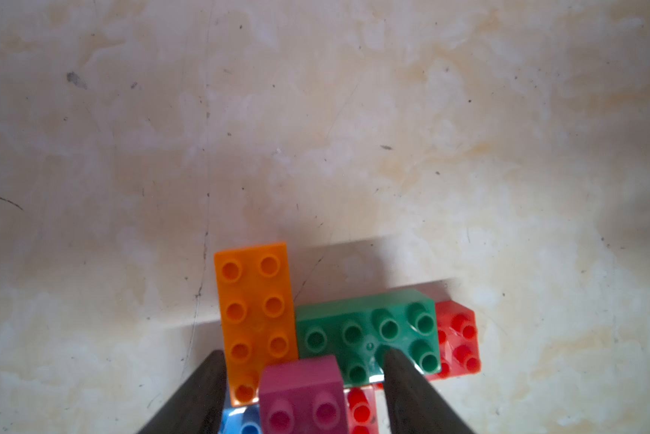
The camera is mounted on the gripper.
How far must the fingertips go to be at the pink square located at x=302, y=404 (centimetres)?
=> 1.2 centimetres
